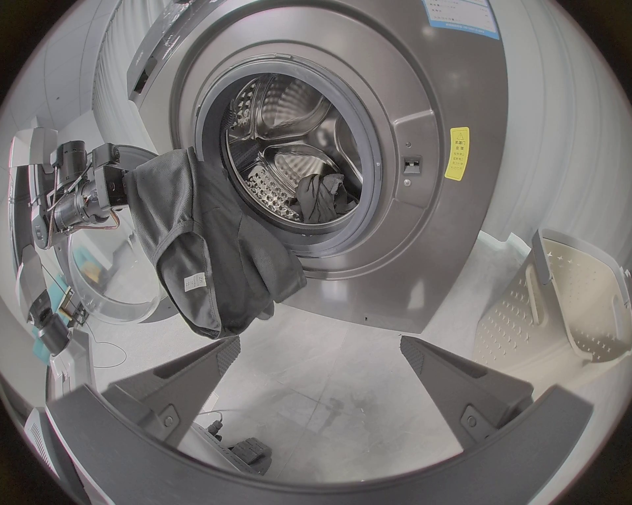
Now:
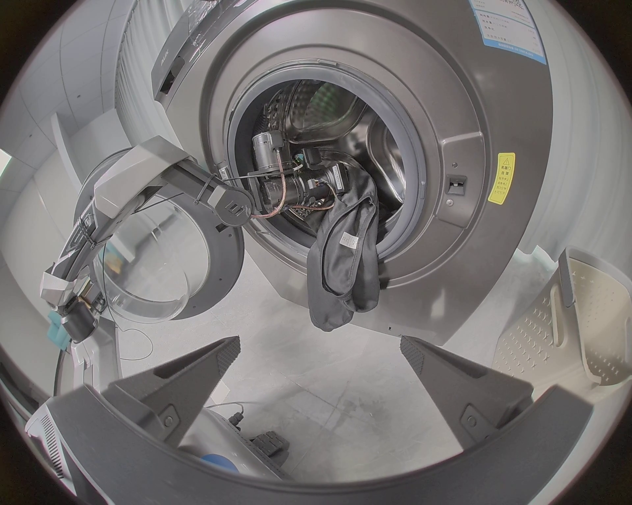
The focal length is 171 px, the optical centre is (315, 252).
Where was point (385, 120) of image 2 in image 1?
[337, 106]
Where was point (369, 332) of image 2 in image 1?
[347, 324]
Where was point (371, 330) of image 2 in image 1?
[348, 322]
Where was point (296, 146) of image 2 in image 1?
[267, 142]
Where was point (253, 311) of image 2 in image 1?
hidden
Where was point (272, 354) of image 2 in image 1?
[251, 353]
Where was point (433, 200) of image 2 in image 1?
[391, 182]
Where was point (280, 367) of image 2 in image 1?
[260, 366]
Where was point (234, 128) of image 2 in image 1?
[201, 123]
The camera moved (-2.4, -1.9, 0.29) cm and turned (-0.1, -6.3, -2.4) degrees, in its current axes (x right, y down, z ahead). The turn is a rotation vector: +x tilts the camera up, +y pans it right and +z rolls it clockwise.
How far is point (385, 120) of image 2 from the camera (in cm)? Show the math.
Match in image 1: (337, 106)
Lens distortion: too large to triangulate
Depth ≈ 13.3 cm
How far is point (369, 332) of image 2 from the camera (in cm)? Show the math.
Match in image 1: (347, 324)
Lens distortion: too large to triangulate
Depth ≈ 50.0 cm
